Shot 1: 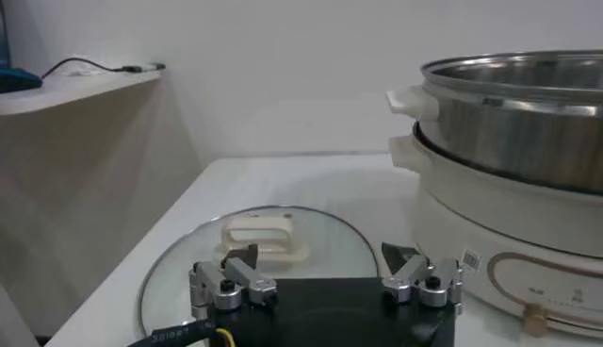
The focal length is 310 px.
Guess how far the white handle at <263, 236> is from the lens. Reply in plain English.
38.3 cm.

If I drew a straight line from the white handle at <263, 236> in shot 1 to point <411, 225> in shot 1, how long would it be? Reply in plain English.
They're about 21.4 cm apart.

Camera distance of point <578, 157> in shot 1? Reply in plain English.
Somewhere near 21.5 cm.

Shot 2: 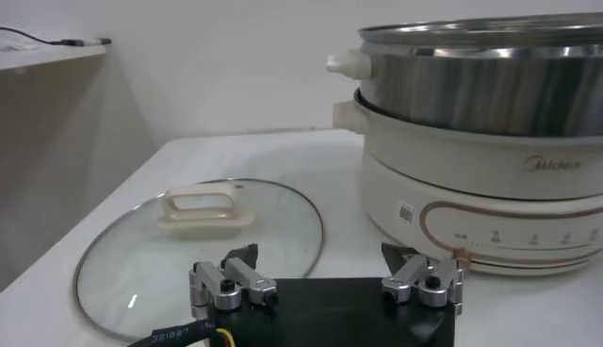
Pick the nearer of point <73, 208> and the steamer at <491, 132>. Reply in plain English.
The steamer at <491, 132> is nearer.

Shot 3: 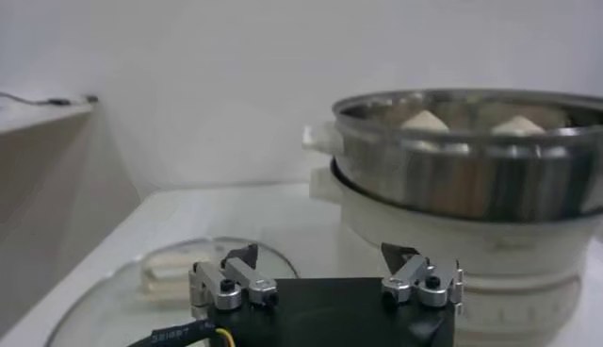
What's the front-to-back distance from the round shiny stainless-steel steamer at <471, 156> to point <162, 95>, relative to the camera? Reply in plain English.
Approximately 42.1 cm.

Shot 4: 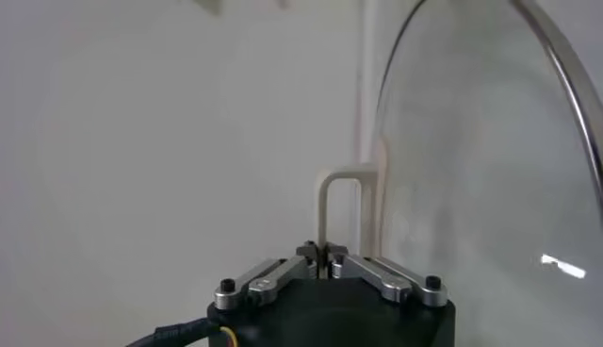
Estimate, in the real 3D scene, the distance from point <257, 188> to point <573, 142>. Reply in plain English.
Roughly 51.1 cm.

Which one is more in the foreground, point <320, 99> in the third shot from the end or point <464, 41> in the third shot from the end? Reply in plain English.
Point <464, 41> in the third shot from the end is nearer.

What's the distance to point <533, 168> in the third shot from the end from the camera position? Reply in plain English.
Roughly 23.7 cm from the viewpoint.

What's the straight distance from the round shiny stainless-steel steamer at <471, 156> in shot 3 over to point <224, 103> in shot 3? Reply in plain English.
Approximately 54.3 cm.

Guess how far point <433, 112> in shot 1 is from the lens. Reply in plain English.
Approximately 30.3 cm.

